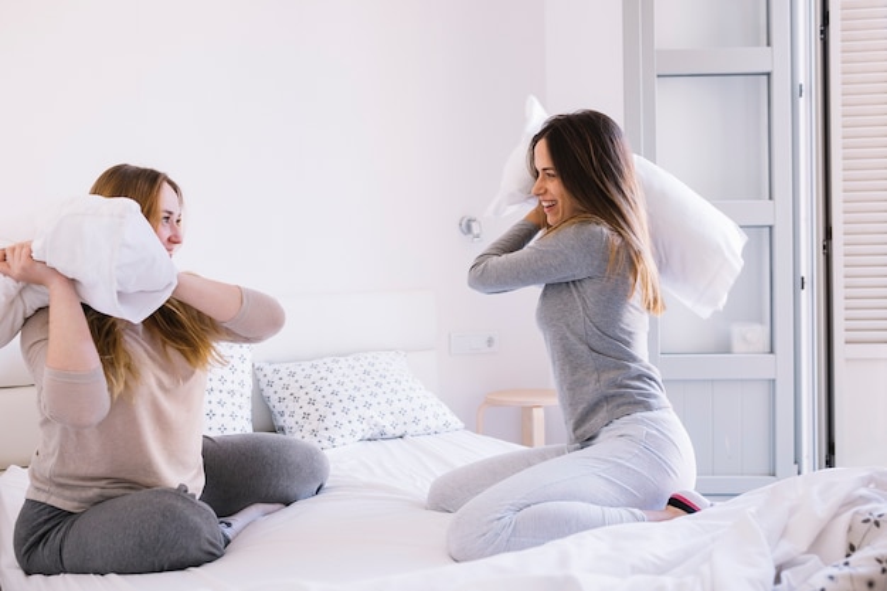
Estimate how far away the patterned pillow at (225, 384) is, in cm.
270.9
